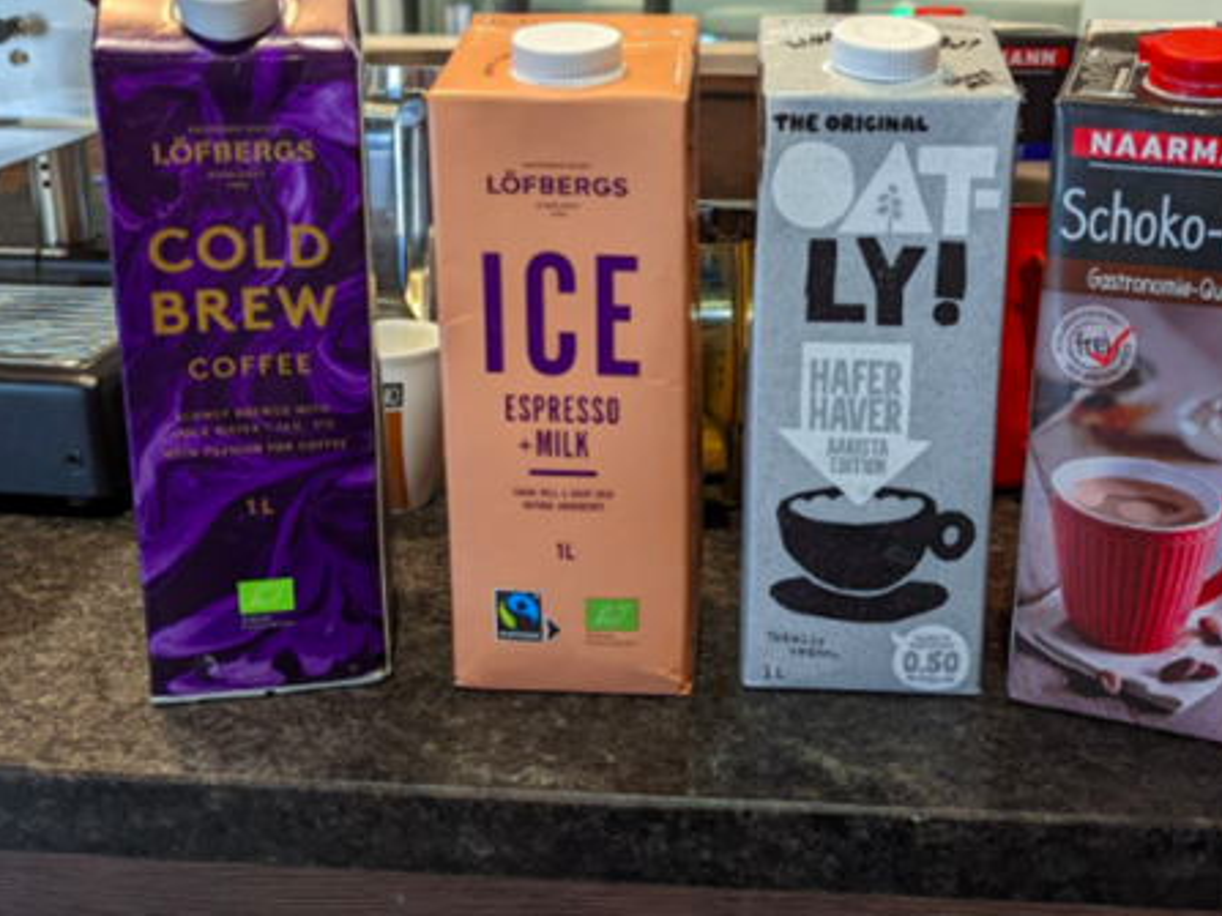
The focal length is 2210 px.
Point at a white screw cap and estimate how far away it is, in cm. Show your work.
Position in the image: (567, 56)
Edge pixels: (512, 56), (619, 53)
Apparent span = √((619 − 512)² + (56 − 53)²) = 107 px
Actual span ≈ 3.1 cm
Distance = focal length × actual span ÷ apparent span = 2210 × 3.1 ÷ 107 = 64.0 cm
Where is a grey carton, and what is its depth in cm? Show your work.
Position in the image: (873, 367)
Edge pixels: (857, 690), (933, 23)
Apparent span = √((933 − 857)² + (690 − 23)²) = 671 px
Actual span ≈ 20.1 cm
Distance = focal length × actual span ÷ apparent span = 2210 × 20.1 ÷ 671 = 66.2 cm
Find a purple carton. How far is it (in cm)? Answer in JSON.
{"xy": [241, 299], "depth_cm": 65.8}
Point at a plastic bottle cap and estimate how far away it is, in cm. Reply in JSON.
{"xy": [1209, 64], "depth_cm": 63.6}
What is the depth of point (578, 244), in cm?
65.2
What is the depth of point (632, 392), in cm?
66.6
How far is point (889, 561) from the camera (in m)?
0.681
